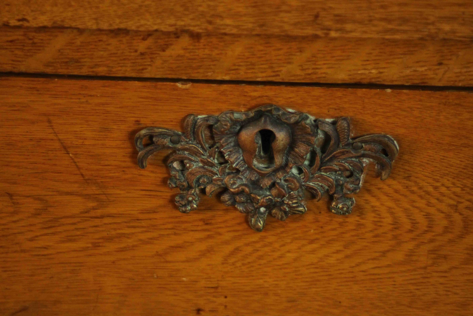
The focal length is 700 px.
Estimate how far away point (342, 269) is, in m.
0.29
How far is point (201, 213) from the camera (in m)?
0.29
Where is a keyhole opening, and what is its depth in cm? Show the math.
Position in the image: (265, 150)
Endpoints: (263, 170), (267, 129)
Apparent span = √((267 - 263)² + (170 - 129)²) = 41 px
Actual span ≈ 1.6 cm
Depth = focal length × actual span / apparent span = 700 × 1.6 / 41 = 27.3 cm
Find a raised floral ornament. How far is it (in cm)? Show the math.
Position in the image: (267, 159)
Endpoints: (138, 158), (392, 161)
Apparent span = √((392 - 138)² + (161 - 158)²) = 254 px
Actual span ≈ 9.7 cm
Depth = focal length × actual span / apparent span = 700 × 9.7 / 254 = 26.7 cm
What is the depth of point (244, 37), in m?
0.25
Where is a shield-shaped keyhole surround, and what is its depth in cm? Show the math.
Position in the image: (264, 144)
Endpoints: (260, 174), (268, 115)
Apparent span = √((268 - 260)² + (174 - 115)²) = 60 px
Actual span ≈ 2.2 cm
Depth = focal length × actual span / apparent span = 700 × 2.2 / 60 = 25.7 cm
